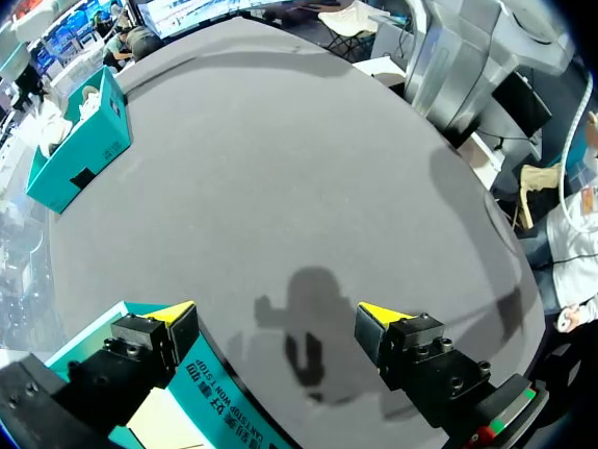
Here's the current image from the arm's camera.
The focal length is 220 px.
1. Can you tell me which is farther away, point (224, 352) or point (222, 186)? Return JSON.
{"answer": "point (222, 186)"}
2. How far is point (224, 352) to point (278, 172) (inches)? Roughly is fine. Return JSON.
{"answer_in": 11}
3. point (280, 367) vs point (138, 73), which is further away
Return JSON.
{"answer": "point (138, 73)"}
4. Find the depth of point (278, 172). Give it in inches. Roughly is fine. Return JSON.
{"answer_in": 14}
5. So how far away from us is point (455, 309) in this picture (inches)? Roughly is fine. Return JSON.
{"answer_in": 11}
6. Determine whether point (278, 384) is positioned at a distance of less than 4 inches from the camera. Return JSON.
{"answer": false}
